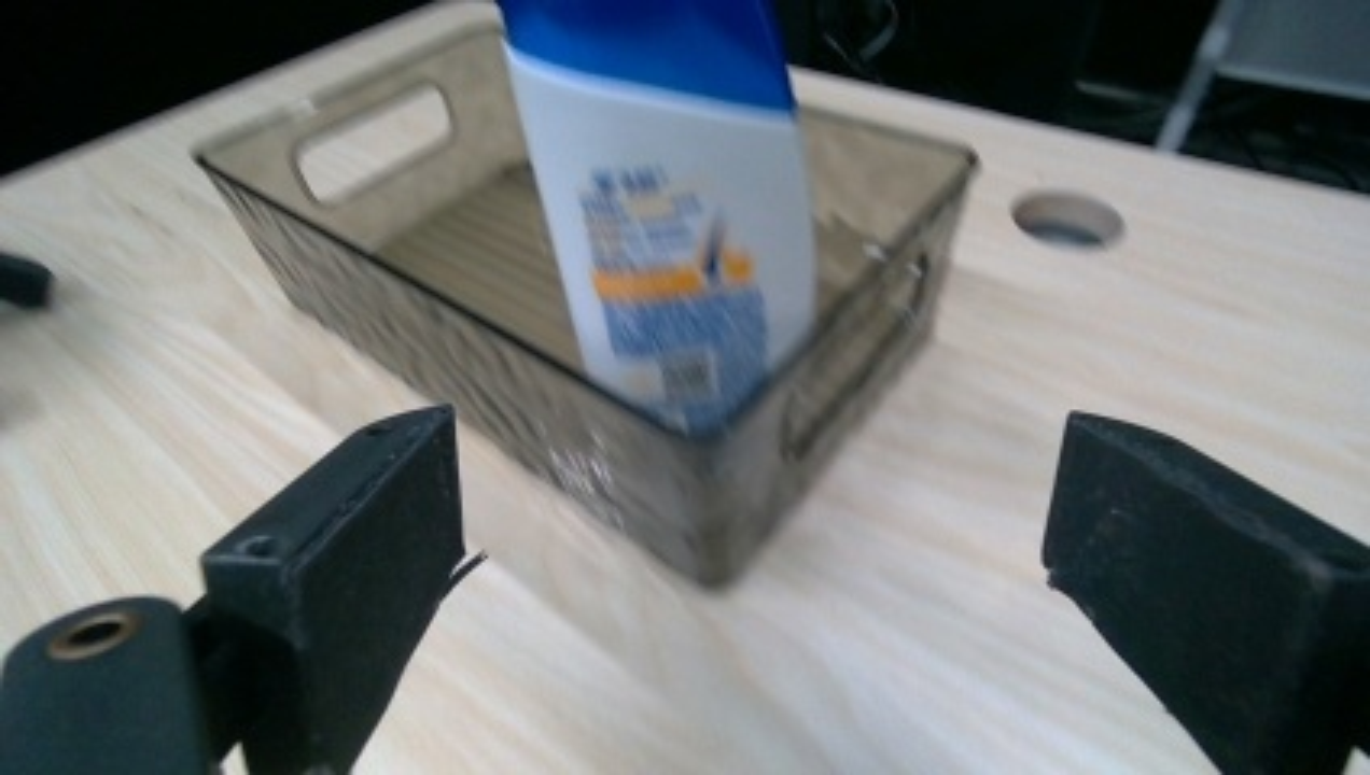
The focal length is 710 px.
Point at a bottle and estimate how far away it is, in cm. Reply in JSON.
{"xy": [670, 211], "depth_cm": 14.8}
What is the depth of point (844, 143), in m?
0.268
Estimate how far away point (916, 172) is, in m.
0.250
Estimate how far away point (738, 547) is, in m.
0.211
